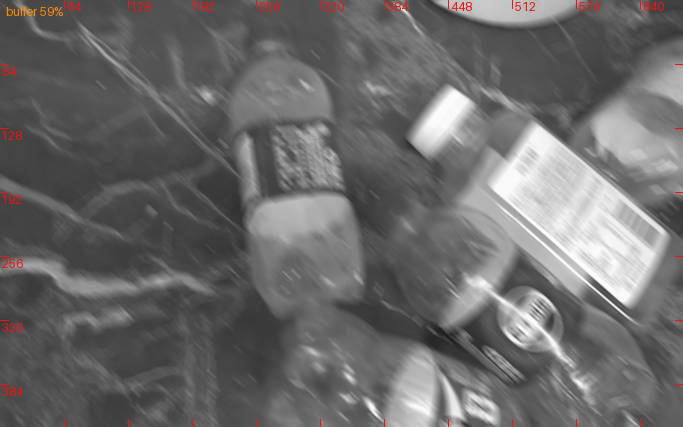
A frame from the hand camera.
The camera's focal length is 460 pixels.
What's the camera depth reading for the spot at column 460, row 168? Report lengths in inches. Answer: I'd say 10.9 in.
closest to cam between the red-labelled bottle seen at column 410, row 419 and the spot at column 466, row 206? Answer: The red-labelled bottle seen at column 410, row 419 is the nearer one.
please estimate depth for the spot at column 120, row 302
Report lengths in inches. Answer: The spot at column 120, row 302 sits about 9.5 in away.
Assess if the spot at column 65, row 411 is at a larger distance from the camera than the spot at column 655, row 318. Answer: nope
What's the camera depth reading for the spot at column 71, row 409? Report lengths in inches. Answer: 8.8 in.
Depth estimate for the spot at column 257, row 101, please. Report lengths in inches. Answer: About 9.3 in.
